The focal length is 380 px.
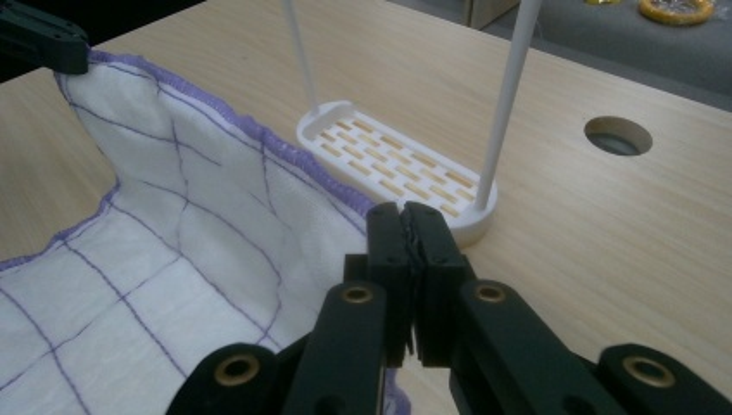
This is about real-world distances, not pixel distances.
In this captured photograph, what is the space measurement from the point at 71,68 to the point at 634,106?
41.5 cm

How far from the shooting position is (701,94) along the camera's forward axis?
1.291 metres

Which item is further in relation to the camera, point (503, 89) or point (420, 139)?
point (420, 139)

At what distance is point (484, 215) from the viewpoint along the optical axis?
228 millimetres

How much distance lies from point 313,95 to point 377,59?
0.124 meters

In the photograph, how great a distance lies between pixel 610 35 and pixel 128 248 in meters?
1.923

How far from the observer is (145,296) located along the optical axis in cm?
23.9

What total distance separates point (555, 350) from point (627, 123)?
13.20 inches

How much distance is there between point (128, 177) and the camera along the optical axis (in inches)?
10.26

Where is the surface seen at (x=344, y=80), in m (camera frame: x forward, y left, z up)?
(0.379, 0.021, 0.128)

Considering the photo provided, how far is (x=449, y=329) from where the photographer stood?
0.077 metres

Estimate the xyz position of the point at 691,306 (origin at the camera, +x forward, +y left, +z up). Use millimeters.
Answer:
(209, -183, -56)

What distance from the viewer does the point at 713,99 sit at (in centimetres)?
126.9

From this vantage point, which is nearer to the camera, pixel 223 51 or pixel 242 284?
pixel 242 284

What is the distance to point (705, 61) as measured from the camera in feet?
4.626

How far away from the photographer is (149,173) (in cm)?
24.5

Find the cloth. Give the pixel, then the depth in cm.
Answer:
(156, 225), 27.0 cm
